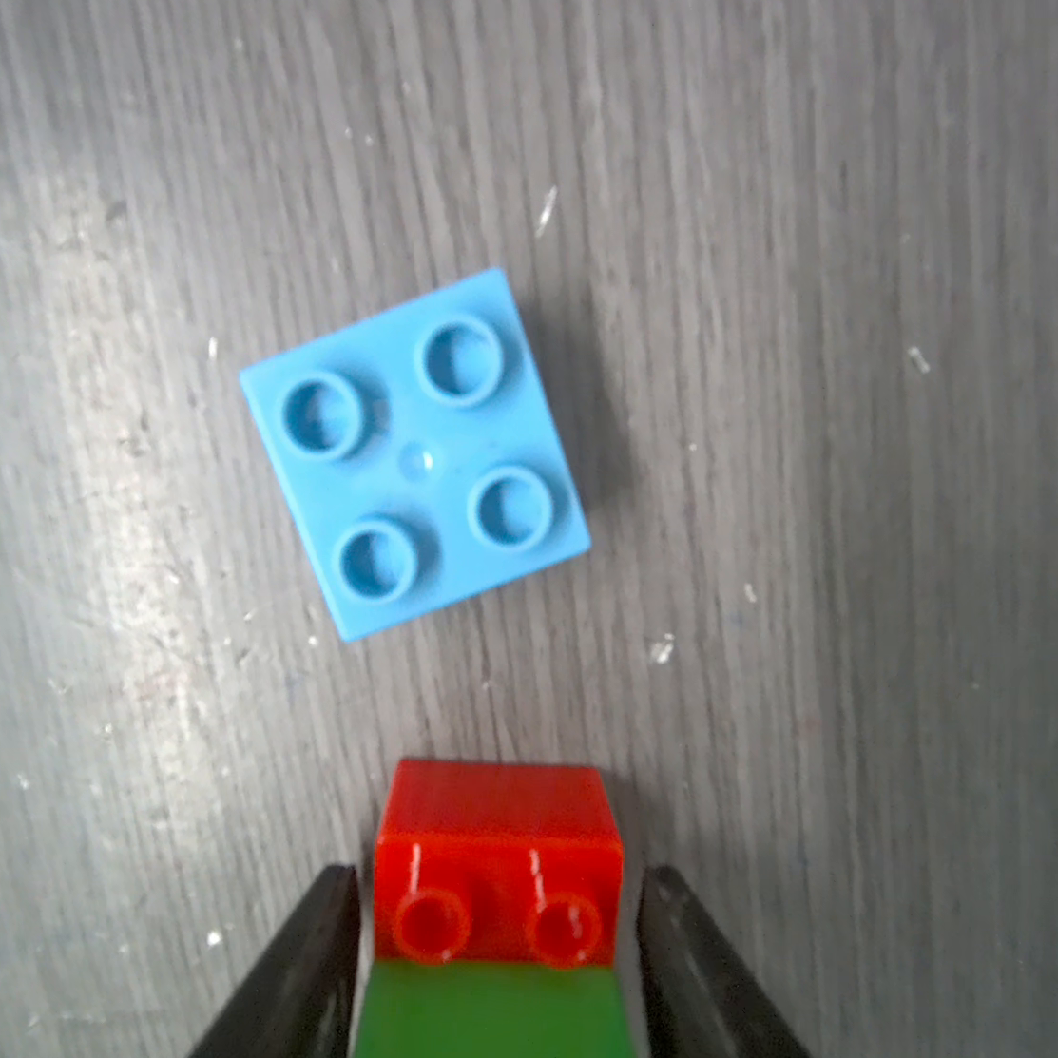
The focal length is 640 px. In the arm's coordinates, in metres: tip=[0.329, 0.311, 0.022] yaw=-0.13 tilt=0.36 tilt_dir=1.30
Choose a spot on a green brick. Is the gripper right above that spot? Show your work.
Green brick: at (463, 1029)
Where the gripper would land: (527, 895)
Offset right in the picture ≈ -0.008 m
Offset up in the picture ≈ 0.001 m
Picture right, in the arm's axes = (cos(yaw), sin(yaw)) = (cos(-0.13), sin(-0.13)) = (0.992, -0.130)
Picture up, in the arm's axes = (-sin(yaw), cos(yaw)) = (0.130, 0.992)
Move = offset right × picture right + offset up × picture up = -0.008 × (0.992, -0.130) + 0.001 × (0.130, 0.992) = (-0.008, 0.002) m
New position = tip + move = (0.329, 0.311) + (-0.008, 0.002) = (0.321, 0.313) m
Length of the move = √((-0.008)² + 0.002²) = 0.008 m
Lined up (within 0.02 m)? 0.008 < 0.02, so yes
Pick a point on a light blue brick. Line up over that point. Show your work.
Light blue brick: at (406, 426)
Where the gripper would land: (527, 895)
Offset right in the picture ≈ -0.015 m
Offset up in the picture ≈ 0.064 m
Picture right, in the arm's axes = (cos(yaw), sin(yaw)) = (cos(-0.13), sin(-0.13)) = (0.992, -0.130)
Picture up, in the arm's axes = (-sin(yaw), cos(yaw)) = (0.130, 0.992)
Move = offset right × picture right + offset up × picture up = -0.015 × (0.992, -0.130) + 0.064 × (0.130, 0.992) = (-0.007, 0.065) m
New position = tip + move = (0.329, 0.311) + (-0.007, 0.065) = (0.322, 0.376) m
Length of the move = √((-0.007)² + 0.065²) = 0.065 m
Already lined up (within 0.02 m)? 0.065 ≥ 0.02, so no
